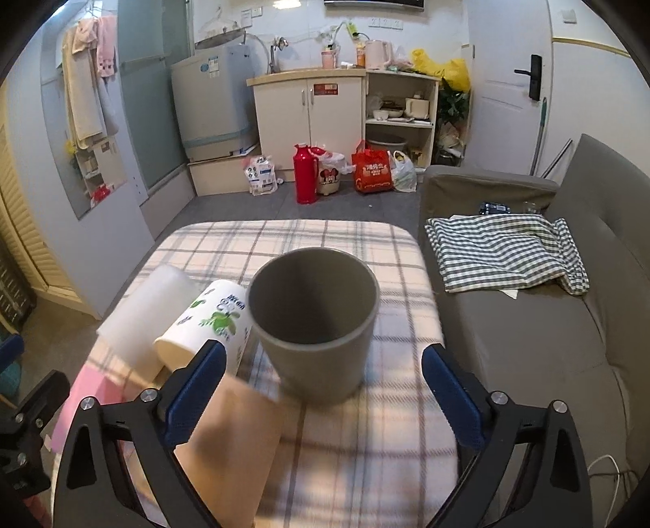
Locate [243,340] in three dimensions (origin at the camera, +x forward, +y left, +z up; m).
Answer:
(0.188, 0.066, -0.054)

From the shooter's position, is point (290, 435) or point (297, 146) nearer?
point (290, 435)

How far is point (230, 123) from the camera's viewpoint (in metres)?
1.324

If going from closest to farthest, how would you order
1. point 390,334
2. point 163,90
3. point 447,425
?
point 447,425 → point 390,334 → point 163,90

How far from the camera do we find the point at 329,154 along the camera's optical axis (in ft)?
4.621

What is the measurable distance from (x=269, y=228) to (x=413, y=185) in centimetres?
145.0

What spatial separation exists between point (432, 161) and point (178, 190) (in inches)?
74.10

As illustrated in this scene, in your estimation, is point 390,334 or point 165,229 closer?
point 390,334

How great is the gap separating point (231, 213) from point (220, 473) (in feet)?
5.029

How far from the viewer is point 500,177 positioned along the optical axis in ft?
2.167

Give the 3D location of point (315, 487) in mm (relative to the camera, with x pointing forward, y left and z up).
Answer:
(128, 7, -152)

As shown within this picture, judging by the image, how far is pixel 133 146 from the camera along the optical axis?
992 mm

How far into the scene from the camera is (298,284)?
0.164m

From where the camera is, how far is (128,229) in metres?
1.035

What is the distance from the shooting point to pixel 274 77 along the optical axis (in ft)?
3.873

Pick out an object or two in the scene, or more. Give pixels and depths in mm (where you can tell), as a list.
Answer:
- grey sofa (540, 332)
- grey cup (314, 321): 186 mm
- washing machine (211, 102): 1199 mm
- red thermos (304, 174): 1341 mm
- cabinet (308, 105): 1317 mm
- folded checked cloth (503, 252): 547 mm

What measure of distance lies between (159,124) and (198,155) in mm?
399

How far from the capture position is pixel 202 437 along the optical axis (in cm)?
9.4
